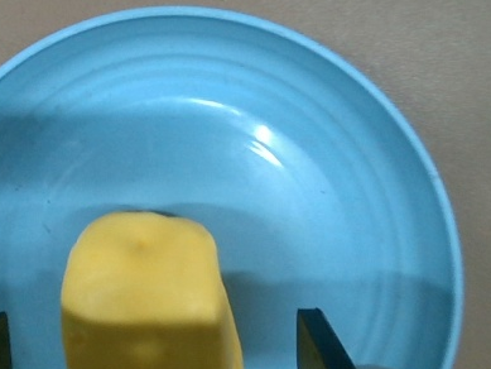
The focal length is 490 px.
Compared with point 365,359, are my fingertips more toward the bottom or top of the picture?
The fingertips are nearer the top of the picture than point 365,359.
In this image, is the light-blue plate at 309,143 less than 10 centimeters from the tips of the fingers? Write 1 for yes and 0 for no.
1
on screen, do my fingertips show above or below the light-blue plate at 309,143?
In the photo, the fingertips are below the light-blue plate at 309,143.
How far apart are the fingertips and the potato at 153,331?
The potato at 153,331 is 19 millimeters away.
